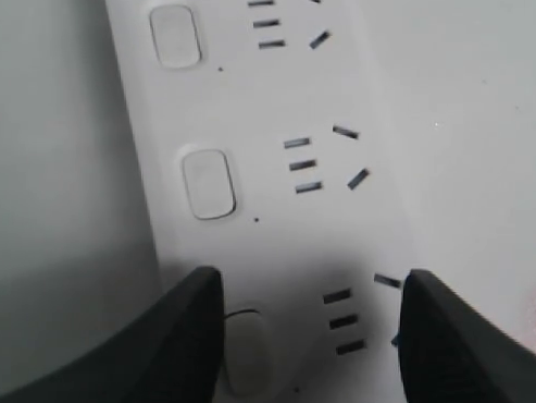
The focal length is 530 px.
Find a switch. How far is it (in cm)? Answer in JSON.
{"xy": [244, 351], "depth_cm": 12.9}
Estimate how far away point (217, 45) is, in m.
0.146
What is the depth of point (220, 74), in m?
0.144
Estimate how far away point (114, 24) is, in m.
0.142
